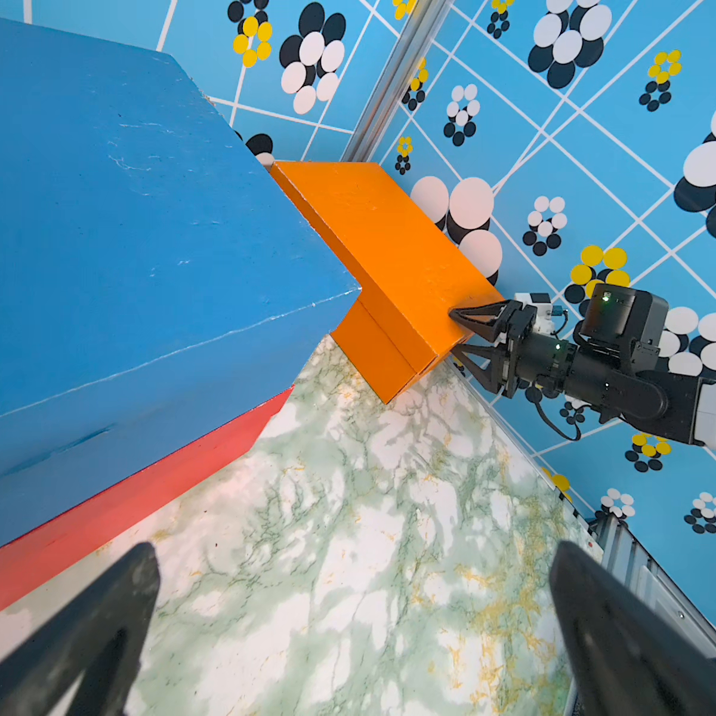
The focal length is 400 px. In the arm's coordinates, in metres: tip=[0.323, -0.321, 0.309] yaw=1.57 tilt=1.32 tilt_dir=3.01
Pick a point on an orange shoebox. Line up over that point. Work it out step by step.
Orange shoebox: at (397, 334)
Going straight down, the gripper lands at: (260, 627)
Offset right in the image ≈ 0.169 m
Offset up in the image ≈ 0.336 m
Image right, in the arm's axes = (cos(yaw), sin(yaw)) = (cos(1.57), sin(1.57)) = (0.001, 1.000)
Image up, in the arm's axes = (-sin(yaw), cos(yaw)) = (-1.000, 0.001)
Move = offset right × image right + offset up × image up = 0.169 × (0.001, 1.000) + 0.336 × (-1.000, 0.001) = (-0.336, 0.169) m
Goal = tip + move = (0.323, -0.321) + (-0.336, 0.169) = (-0.013, -0.152) m
Distance to move = √((-0.336)² + 0.169²) = 0.376 m
Lined up already (within 0.02 m)? 0.376 ≥ 0.02, so no
